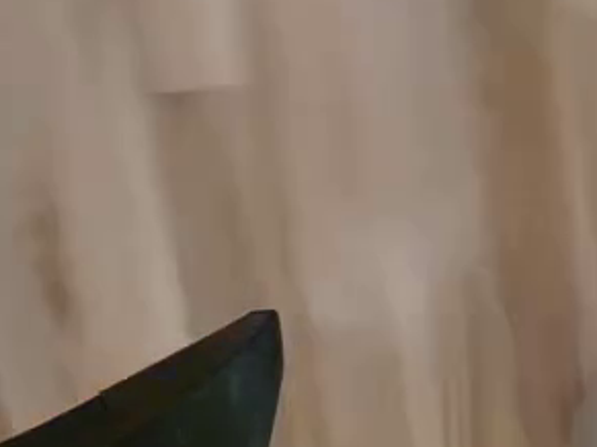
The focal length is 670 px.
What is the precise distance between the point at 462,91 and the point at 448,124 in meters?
0.01

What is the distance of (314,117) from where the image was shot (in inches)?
10.81

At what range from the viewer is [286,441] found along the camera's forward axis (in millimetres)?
305

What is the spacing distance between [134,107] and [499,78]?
0.15 metres

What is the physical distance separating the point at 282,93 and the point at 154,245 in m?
0.08

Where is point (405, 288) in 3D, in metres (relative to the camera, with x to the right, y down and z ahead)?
(0.045, 0.027, 0.280)

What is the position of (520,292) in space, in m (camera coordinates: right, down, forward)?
(0.093, 0.029, 0.269)

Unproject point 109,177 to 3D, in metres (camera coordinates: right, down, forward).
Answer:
(-0.074, -0.019, 0.297)

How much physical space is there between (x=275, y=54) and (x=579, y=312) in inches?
6.45

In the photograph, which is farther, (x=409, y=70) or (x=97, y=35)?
(x=97, y=35)

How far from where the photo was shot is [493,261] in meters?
0.27

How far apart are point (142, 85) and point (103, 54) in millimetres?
19

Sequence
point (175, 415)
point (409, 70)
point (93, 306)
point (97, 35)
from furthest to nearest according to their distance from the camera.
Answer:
point (93, 306), point (97, 35), point (409, 70), point (175, 415)

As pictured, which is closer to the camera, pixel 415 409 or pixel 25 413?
pixel 415 409

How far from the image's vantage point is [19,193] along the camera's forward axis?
1.008ft

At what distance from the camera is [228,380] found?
0.291 feet

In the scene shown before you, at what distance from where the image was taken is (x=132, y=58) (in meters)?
0.29

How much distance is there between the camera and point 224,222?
0.29 m

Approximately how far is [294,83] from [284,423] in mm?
147

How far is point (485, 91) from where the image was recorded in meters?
0.26

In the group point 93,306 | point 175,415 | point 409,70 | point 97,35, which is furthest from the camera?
point 93,306

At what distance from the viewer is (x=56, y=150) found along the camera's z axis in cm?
30.0

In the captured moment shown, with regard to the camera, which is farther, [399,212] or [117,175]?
[117,175]
